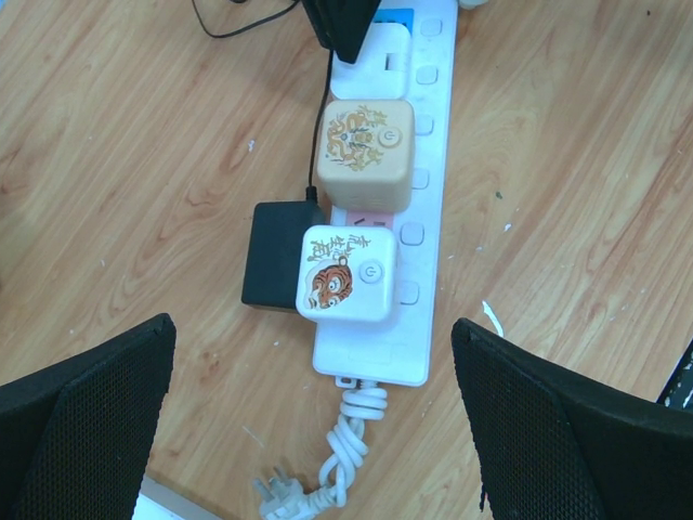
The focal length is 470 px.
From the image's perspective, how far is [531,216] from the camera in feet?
1.166

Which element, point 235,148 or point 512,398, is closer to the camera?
point 512,398

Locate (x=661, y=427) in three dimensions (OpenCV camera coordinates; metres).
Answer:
(0.043, 0.023, 0.067)

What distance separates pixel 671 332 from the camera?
1.068ft

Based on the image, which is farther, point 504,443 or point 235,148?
point 235,148

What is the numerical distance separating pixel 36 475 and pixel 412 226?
285 millimetres

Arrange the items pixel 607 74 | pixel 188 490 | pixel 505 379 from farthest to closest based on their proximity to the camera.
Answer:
pixel 607 74
pixel 188 490
pixel 505 379

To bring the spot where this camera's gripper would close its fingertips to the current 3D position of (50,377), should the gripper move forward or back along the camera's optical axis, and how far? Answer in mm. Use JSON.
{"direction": "back", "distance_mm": 60}

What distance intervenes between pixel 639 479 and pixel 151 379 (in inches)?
4.32

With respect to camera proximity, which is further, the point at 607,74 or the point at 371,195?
the point at 607,74

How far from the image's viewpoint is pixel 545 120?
37.1cm

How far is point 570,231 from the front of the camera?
13.75 inches

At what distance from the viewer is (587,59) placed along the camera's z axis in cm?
37.7

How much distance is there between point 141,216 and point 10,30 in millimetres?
282

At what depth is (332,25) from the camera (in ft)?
1.023

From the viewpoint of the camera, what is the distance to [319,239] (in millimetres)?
279

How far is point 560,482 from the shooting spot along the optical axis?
0.085 metres

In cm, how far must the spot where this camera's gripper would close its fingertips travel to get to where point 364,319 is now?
12.1

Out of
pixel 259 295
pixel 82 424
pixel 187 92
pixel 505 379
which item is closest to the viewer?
pixel 82 424

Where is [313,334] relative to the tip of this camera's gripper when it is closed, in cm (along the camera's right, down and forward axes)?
(-1.4, 3.7, 20.8)

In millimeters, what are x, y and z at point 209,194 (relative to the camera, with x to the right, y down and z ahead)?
(-118, -56, 396)

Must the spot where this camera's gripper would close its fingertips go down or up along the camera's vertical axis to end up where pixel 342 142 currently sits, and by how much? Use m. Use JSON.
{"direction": "up", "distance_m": 0.093}

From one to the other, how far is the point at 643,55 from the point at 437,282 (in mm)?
235

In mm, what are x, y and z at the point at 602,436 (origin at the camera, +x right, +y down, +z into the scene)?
(39, 27, 73)

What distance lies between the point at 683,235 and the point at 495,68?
7.26 inches

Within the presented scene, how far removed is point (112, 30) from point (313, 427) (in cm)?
42.5

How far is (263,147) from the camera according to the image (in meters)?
0.398
